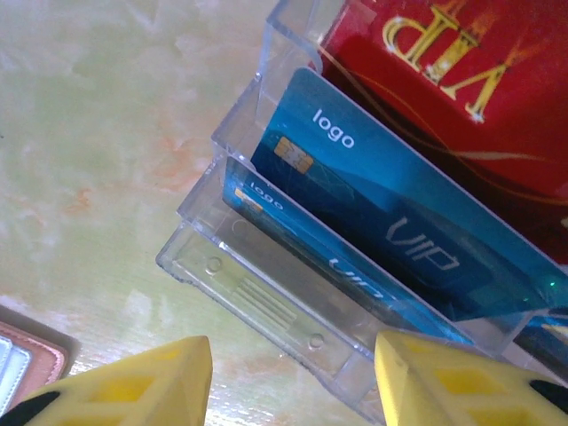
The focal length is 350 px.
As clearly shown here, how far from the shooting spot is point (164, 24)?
0.535ft

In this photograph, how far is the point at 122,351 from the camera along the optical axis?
0.164 meters

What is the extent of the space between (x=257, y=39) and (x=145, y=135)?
0.071 metres

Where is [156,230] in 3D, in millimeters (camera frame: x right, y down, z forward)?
(-62, 8, 164)

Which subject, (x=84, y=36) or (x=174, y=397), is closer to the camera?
(x=174, y=397)

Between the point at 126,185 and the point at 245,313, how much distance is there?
0.274ft

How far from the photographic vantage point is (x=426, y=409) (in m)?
0.061

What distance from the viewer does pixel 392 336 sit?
8.5 cm

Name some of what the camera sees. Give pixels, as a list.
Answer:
- credit cards [381,231]

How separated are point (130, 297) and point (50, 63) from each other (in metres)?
0.117

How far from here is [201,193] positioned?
16.5 centimetres

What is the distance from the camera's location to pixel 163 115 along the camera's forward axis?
0.537 feet

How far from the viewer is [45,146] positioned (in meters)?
0.161

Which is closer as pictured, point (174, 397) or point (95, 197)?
point (174, 397)

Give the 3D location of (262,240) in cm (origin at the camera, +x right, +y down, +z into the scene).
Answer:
(-1.2, 1.3, 16.5)

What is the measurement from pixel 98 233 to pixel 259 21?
127 millimetres

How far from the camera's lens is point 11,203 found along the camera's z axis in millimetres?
161
